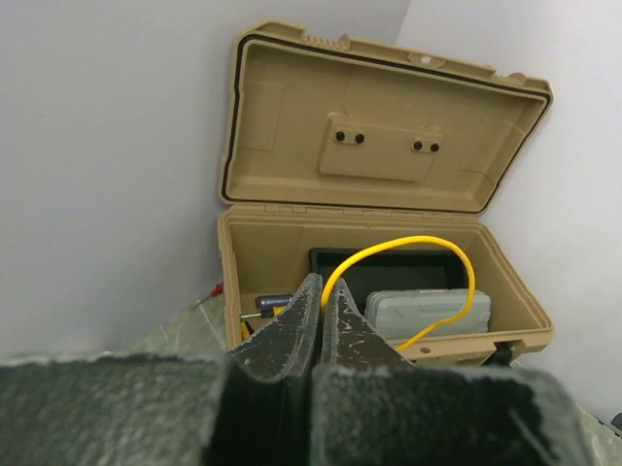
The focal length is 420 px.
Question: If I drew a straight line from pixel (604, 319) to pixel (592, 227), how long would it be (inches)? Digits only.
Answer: 6.4

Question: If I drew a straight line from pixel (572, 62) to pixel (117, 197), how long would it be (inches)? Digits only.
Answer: 23.6

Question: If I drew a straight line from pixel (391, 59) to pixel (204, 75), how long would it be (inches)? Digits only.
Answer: 8.5

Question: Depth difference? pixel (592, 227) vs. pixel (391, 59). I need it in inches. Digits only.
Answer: 4.3

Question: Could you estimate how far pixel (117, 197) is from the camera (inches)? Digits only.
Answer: 18.0

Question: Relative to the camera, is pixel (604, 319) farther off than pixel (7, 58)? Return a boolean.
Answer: true

